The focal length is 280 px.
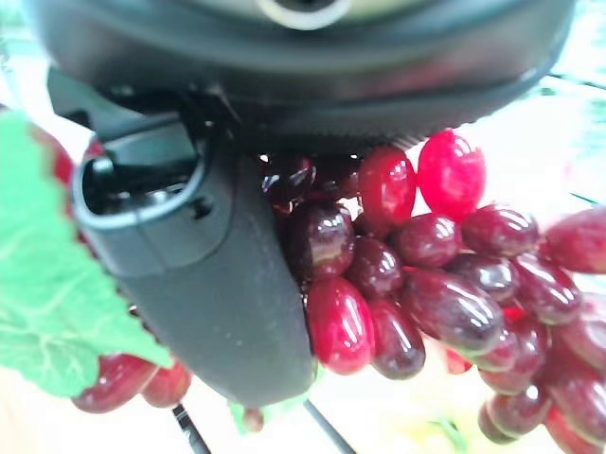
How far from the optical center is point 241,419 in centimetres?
11.4

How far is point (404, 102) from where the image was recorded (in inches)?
2.62

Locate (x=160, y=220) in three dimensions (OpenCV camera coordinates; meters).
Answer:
(-0.026, -0.003, 0.052)

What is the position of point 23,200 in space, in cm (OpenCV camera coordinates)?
(-7.6, -1.0, 7.6)

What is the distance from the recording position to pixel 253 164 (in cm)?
8.7

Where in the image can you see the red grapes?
(426, 274)

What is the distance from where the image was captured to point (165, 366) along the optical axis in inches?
4.37

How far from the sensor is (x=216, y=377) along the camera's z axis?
0.087 metres

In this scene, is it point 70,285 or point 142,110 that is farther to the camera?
point 70,285

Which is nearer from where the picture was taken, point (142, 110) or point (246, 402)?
point (142, 110)

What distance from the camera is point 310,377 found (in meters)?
0.103

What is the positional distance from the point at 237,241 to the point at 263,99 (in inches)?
1.34

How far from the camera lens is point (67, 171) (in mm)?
76

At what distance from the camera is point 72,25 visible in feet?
0.144

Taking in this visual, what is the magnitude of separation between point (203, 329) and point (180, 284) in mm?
20

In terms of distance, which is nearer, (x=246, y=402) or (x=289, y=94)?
(x=289, y=94)

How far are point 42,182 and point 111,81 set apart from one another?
1.69 inches

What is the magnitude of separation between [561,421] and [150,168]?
16.8 centimetres
